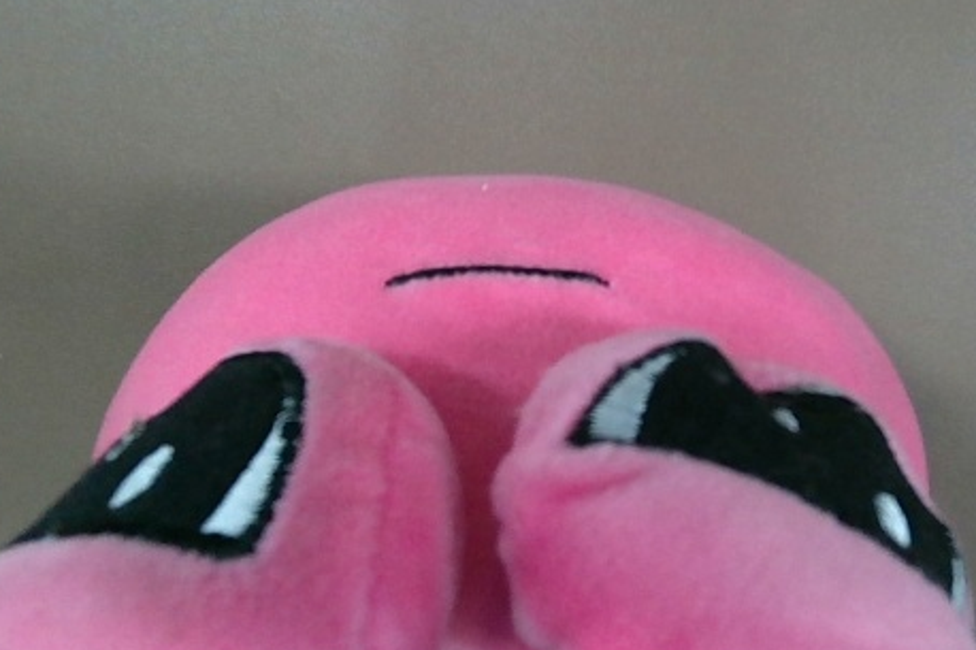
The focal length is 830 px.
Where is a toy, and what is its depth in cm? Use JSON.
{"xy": [523, 604], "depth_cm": 8.1}
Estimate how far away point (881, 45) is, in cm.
22.9
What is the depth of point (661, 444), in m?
0.08
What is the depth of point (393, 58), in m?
0.23
